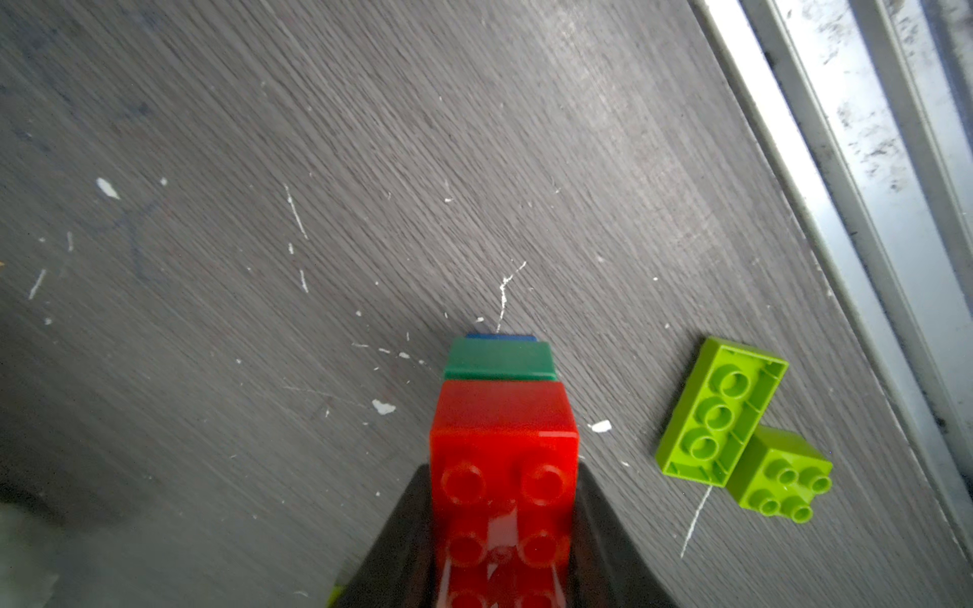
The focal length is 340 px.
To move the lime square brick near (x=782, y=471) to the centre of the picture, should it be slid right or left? Left
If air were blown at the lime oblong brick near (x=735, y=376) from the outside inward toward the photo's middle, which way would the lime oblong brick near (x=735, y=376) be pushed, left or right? Left
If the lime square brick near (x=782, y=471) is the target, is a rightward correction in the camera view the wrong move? No
